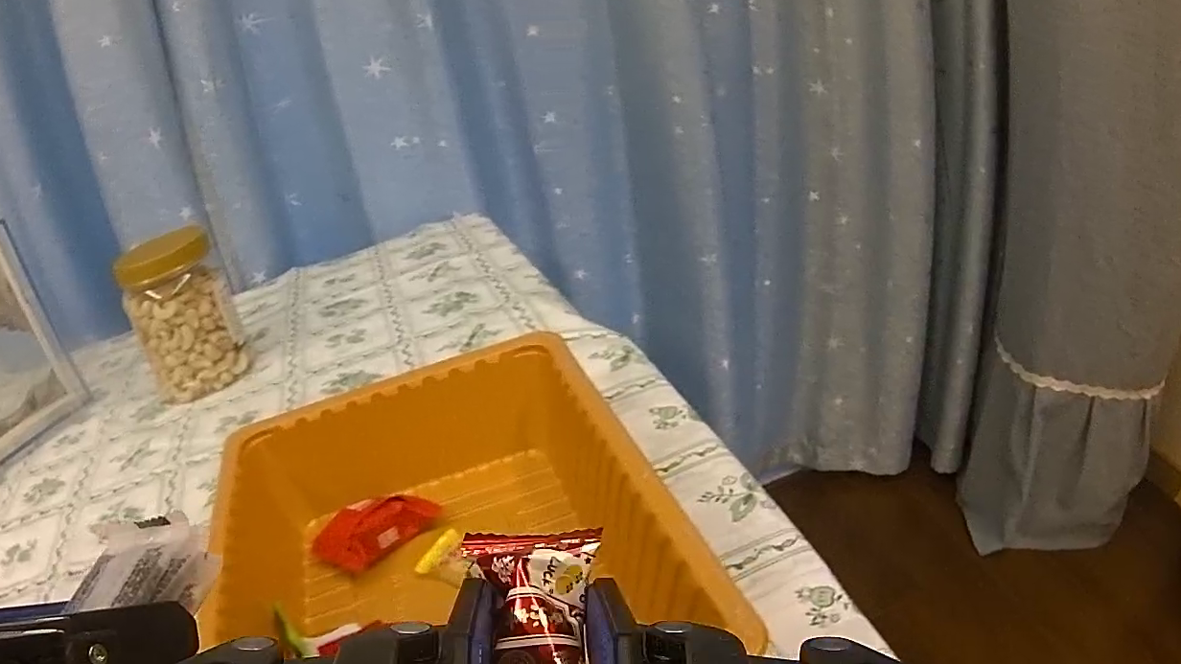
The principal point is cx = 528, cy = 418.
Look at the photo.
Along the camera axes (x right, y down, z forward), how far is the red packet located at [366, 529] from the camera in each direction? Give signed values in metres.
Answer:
(-0.092, 0.056, 0.378)
